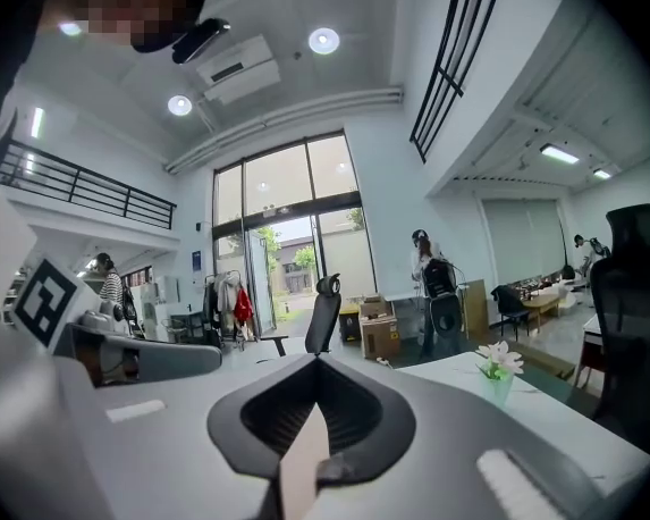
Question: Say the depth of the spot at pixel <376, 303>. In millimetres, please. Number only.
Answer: 2362

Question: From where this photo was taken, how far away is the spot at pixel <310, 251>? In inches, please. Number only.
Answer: 134.4

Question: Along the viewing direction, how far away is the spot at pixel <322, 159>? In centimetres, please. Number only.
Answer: 332.3

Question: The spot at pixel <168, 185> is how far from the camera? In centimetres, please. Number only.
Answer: 321.6

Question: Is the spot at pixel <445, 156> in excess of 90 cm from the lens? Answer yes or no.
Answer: Yes

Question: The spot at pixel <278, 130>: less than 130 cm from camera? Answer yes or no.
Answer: No

